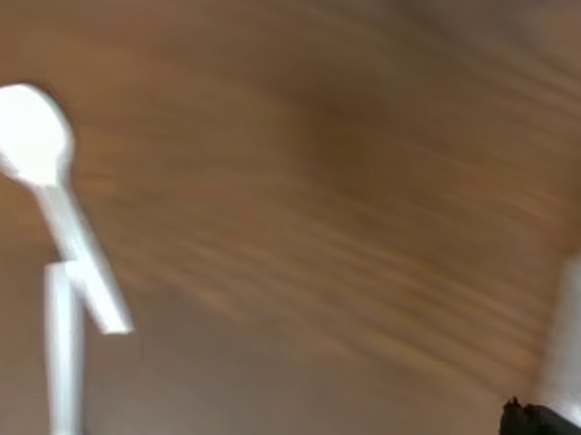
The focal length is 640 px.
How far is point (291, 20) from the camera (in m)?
0.43
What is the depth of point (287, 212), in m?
0.41
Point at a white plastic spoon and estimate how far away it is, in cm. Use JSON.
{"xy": [26, 129], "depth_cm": 41.2}
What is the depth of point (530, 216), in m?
0.40
